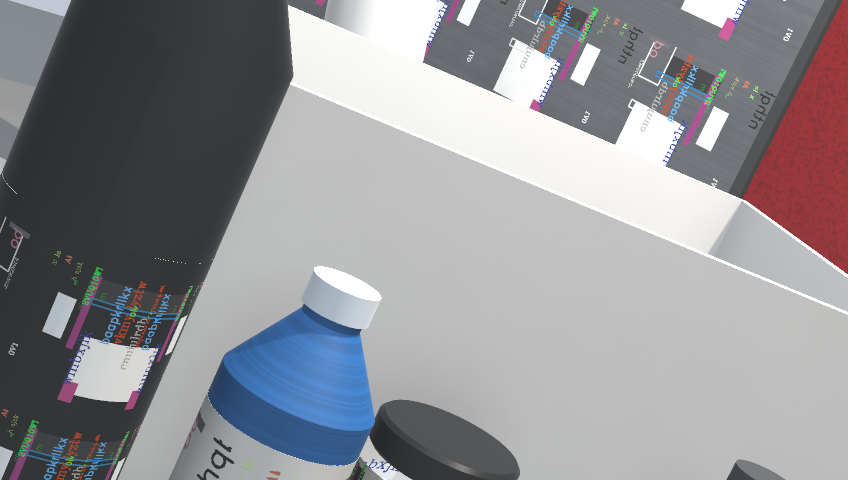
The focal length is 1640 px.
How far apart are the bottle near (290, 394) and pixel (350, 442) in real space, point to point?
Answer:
about 3.3 centimetres
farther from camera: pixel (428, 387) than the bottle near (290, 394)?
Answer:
yep
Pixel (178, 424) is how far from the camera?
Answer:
about 73.1 centimetres
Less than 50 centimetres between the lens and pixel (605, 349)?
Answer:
nope
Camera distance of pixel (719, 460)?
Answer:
about 78.8 centimetres
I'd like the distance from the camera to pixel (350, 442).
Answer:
about 65.8 centimetres
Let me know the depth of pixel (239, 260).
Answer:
about 71.4 centimetres
